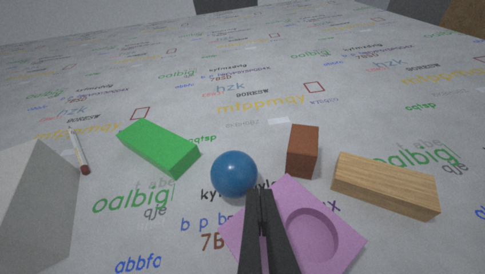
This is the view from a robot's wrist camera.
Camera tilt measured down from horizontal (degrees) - 44°
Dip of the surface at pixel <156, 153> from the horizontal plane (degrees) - 0°
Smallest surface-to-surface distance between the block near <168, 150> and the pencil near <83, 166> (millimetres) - 42 millimeters
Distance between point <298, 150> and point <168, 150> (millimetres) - 134 millimeters
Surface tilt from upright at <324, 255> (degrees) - 90°
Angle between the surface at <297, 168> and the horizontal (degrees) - 90°
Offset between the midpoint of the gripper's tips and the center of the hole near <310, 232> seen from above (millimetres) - 41 millimeters
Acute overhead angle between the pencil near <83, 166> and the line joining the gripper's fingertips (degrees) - 45°
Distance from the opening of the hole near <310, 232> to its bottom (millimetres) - 12 millimeters
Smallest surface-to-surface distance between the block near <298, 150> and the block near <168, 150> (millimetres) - 96 millimeters
